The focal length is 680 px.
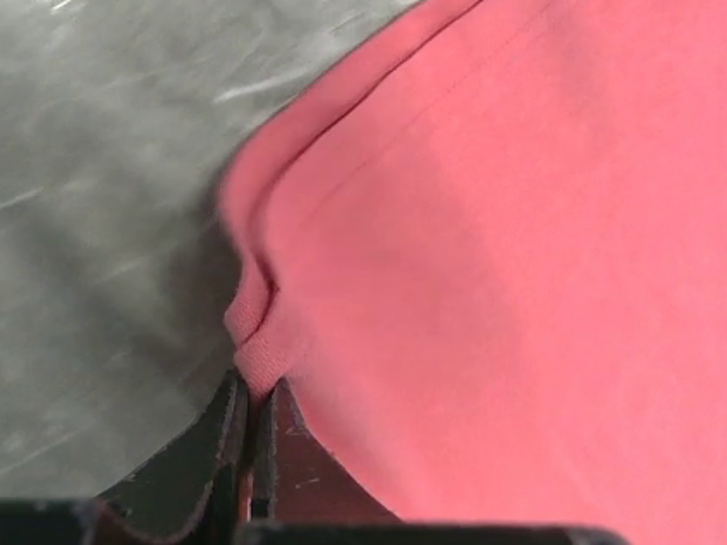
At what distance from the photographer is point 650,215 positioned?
0.27 meters

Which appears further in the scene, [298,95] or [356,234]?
[356,234]

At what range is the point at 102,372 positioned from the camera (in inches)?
6.67

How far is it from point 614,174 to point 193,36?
0.16 meters

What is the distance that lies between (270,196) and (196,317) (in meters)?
0.04

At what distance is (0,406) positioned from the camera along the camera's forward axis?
15.8 cm

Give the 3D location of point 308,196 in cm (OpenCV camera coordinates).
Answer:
(-1.5, -2.1, 18.6)

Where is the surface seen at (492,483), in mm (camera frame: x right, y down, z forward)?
(50, 83, 268)

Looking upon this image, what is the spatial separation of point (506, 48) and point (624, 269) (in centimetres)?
10.8

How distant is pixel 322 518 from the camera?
0.07 metres

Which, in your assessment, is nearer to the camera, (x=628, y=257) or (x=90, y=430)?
(x=90, y=430)

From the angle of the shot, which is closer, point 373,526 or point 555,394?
point 373,526

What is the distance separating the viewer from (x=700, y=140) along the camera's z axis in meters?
0.27

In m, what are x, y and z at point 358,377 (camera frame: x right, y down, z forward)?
(-0.002, 0.034, 0.216)

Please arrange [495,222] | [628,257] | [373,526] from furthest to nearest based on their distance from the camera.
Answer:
[628,257]
[495,222]
[373,526]

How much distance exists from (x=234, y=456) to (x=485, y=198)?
0.14m

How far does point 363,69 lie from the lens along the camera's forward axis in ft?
0.59

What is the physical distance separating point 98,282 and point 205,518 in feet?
0.35

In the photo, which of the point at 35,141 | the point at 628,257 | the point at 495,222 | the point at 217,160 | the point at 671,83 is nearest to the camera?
the point at 35,141

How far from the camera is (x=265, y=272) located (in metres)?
0.18

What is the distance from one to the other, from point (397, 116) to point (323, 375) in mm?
81

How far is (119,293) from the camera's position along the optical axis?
0.17 meters

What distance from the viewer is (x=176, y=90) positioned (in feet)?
0.52
